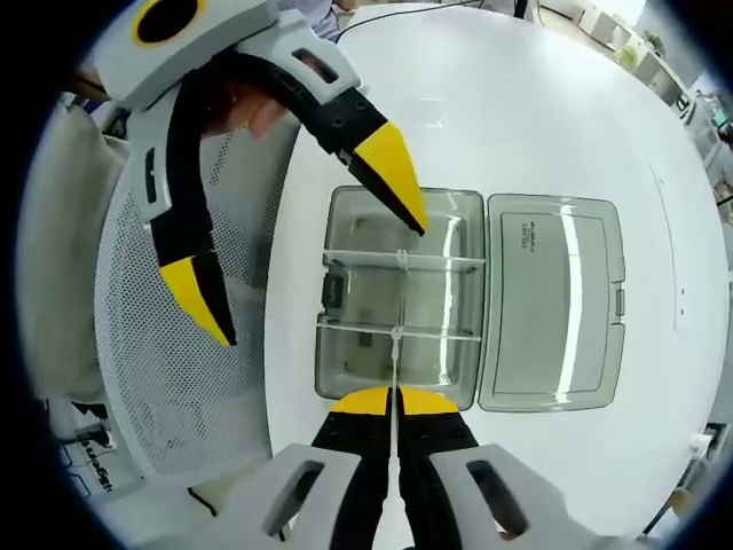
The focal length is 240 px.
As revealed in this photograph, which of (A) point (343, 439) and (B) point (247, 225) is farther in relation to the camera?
(B) point (247, 225)

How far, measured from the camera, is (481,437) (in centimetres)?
18.5

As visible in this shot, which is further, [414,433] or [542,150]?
[542,150]

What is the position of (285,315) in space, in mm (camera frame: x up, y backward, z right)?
(-35, -220, -99)

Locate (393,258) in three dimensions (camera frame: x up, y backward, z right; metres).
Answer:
(0.015, -0.173, 0.005)

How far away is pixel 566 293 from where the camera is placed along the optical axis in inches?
5.74

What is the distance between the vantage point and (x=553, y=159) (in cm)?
20.8

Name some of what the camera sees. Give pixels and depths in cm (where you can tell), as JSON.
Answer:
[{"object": "box", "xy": [401, 296], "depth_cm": 20.8}, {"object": "thin clear divider", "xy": [395, 350]}, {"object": "lid", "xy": [556, 304], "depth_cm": 14.9}]

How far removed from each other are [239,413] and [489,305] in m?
0.272

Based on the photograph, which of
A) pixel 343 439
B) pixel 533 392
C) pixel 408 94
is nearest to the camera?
pixel 343 439

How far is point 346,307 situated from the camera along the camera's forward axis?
212 mm

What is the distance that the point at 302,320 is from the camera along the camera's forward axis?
218 mm

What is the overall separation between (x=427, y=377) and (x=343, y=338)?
8.3cm

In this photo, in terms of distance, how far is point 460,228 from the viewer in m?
0.209

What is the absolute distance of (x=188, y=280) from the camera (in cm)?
7.6

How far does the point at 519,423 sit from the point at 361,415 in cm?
19.8

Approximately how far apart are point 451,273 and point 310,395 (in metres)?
0.177

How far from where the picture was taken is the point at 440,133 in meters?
0.226
